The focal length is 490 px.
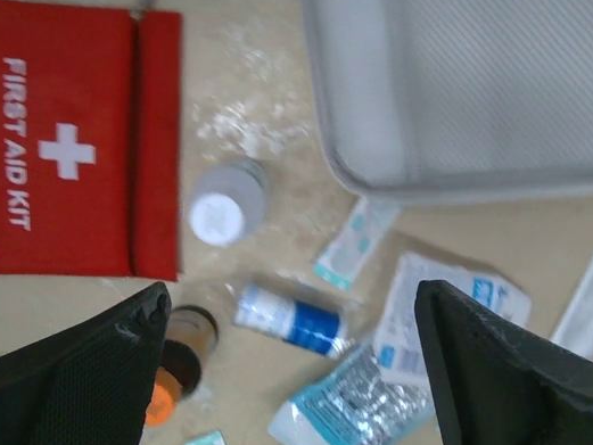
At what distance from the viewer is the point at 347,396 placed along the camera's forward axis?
0.38 metres

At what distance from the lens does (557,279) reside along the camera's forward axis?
1.207ft

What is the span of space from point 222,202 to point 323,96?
0.12m

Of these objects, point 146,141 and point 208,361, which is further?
point 208,361

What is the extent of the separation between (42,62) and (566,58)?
1.093ft

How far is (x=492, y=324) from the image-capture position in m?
0.10

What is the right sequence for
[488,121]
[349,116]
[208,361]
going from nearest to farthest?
1. [488,121]
2. [349,116]
3. [208,361]

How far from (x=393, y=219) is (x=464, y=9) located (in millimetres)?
149

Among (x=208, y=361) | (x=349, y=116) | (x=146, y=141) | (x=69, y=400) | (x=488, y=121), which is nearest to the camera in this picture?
(x=69, y=400)

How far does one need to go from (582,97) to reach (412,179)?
0.11m

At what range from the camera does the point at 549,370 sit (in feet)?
0.26

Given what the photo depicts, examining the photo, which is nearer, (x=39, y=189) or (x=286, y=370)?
(x=39, y=189)

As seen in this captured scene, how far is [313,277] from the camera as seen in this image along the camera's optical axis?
14.69 inches

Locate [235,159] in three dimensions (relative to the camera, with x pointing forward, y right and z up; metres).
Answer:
(0.350, -0.043, 0.045)

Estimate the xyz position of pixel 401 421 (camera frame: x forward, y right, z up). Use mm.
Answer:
(379, 82, -155)

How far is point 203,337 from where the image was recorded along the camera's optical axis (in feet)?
1.16

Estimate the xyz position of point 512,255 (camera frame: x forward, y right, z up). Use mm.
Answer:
(365, 166, -25)

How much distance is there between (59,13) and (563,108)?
1.081 feet

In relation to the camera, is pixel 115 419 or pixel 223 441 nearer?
pixel 115 419

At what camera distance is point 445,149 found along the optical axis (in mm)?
309

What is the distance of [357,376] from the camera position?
0.37 meters

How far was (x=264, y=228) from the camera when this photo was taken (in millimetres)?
366

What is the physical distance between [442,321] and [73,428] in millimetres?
94
